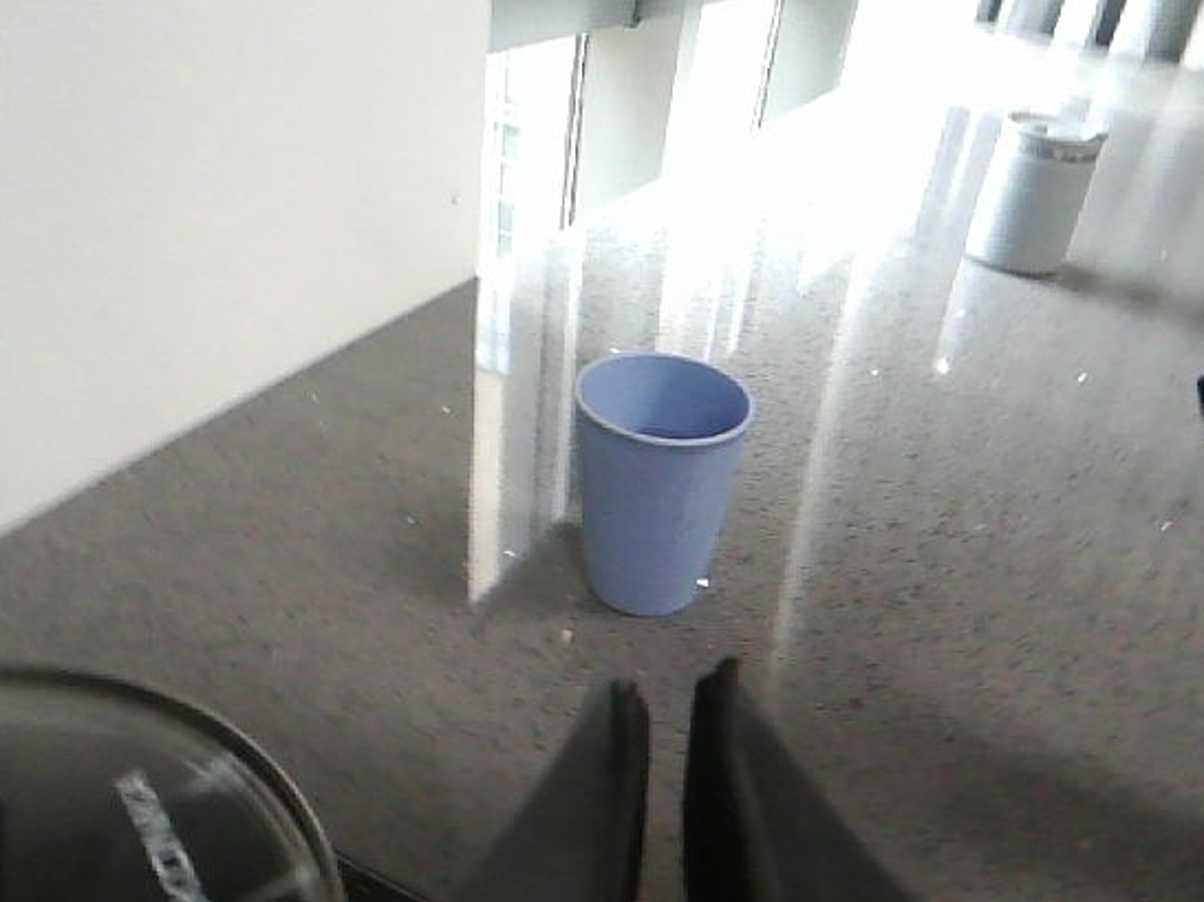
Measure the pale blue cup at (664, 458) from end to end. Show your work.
True size ≈ 12.5 cm
Opposite edges: (664, 353), (664, 614)
Size in the image = 614 - 353 = 261 px
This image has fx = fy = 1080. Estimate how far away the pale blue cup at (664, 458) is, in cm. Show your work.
Depth = focal length × true size / size in the image = 1080 × 12.5 / 261 = 51.7 cm
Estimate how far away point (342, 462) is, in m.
0.593
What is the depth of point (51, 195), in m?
0.482
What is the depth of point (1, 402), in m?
0.489
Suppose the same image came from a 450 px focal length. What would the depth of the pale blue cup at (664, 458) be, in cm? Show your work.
Depth = focal length × true size / size in the image = 450 × 12.5 / 261 = 21.6 cm
